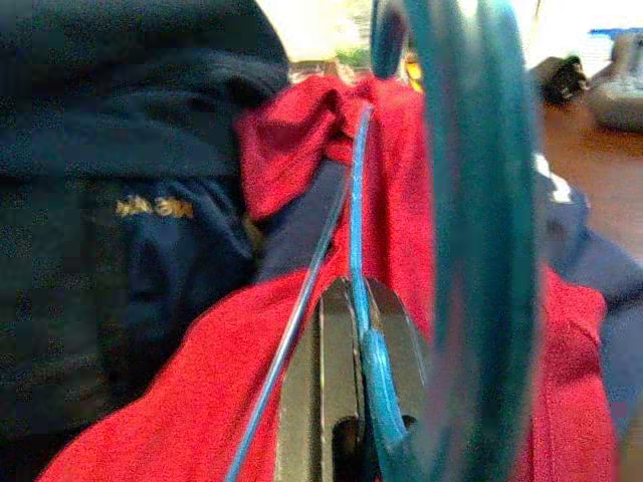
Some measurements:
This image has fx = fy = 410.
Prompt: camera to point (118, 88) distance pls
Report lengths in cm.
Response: 20.3 cm or so.

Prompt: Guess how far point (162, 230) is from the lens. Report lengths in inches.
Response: 8.1 in from the camera.

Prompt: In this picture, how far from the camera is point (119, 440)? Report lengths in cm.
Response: Depth: 14.4 cm.

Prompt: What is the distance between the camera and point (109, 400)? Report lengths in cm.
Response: Looks like 19.6 cm.

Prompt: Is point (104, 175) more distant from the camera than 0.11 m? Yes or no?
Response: Yes

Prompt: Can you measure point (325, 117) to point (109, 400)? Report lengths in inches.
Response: Roughly 7.6 in.

